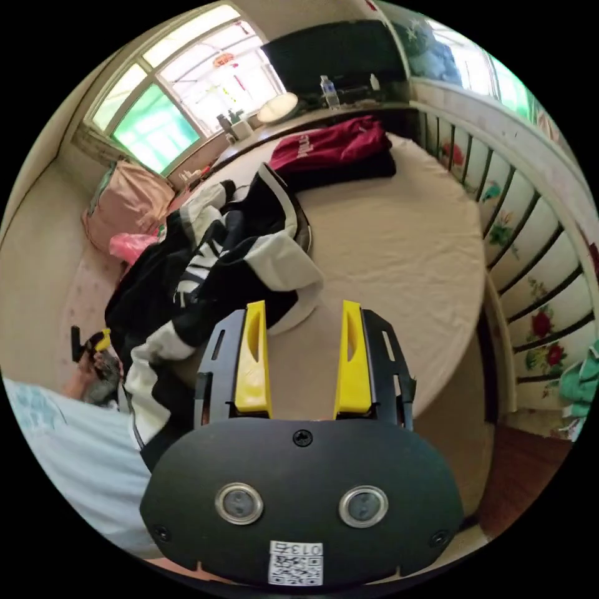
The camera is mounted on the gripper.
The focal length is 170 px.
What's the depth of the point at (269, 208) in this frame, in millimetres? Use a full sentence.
The point at (269, 208) appears at a camera distance of 359mm.

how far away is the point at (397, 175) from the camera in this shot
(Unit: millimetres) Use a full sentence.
In this image, the depth of the point at (397, 175) is roughly 307mm.

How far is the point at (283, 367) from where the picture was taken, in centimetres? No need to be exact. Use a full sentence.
The estimated depth of the point at (283, 367) from the camera is 25cm.

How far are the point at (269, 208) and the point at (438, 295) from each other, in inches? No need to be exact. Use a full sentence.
The Euclidean distance from the point at (269, 208) to the point at (438, 295) measures 14in.

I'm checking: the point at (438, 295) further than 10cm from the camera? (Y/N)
Y.

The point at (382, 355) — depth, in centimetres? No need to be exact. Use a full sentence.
From where the picture was taken, the point at (382, 355) is about 8cm away.

